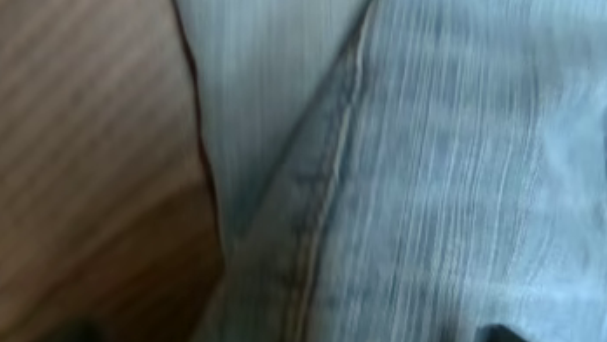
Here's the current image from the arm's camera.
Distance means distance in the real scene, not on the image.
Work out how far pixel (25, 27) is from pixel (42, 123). 2.9 cm.
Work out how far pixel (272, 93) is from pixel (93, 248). 7.3 cm.
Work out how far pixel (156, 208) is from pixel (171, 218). 0.6 cm.
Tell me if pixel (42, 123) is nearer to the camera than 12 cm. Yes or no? No.
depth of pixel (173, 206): 17.8 cm.
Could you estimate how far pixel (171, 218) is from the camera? 17.8 cm.
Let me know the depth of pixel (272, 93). 17.5 cm.
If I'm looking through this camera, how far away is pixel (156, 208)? 17.7 cm.
